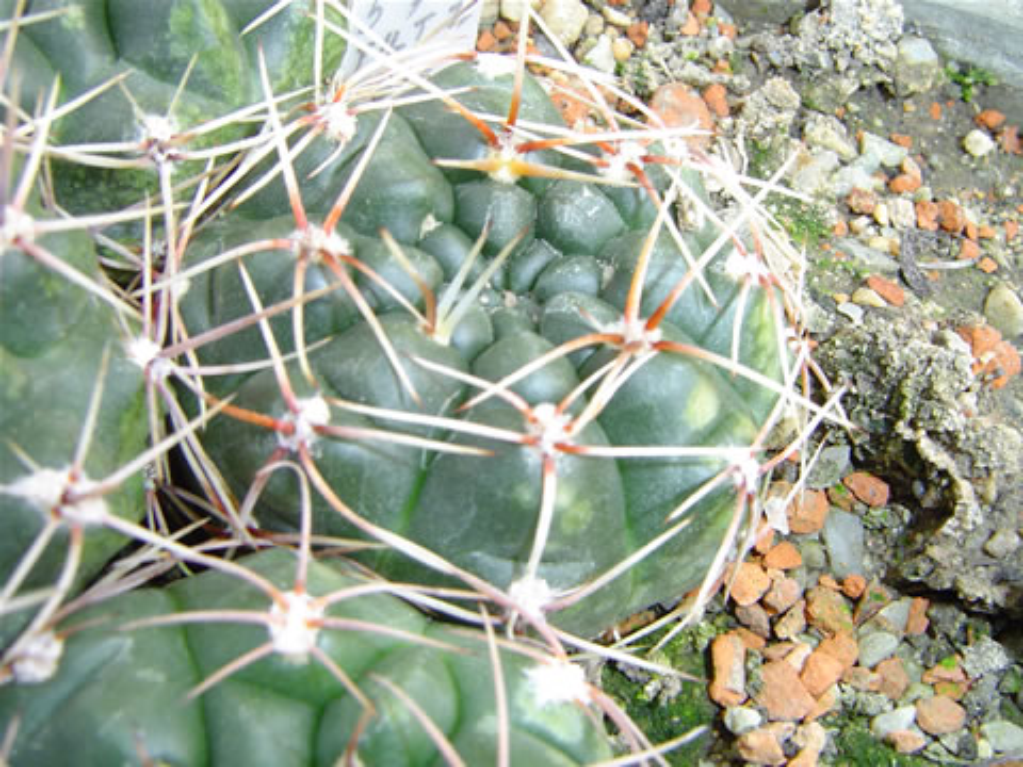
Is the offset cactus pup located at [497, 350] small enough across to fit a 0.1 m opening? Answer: Yes
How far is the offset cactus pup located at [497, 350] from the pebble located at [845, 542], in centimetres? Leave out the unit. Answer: 7.5
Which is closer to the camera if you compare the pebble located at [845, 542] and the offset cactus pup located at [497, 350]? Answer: offset cactus pup
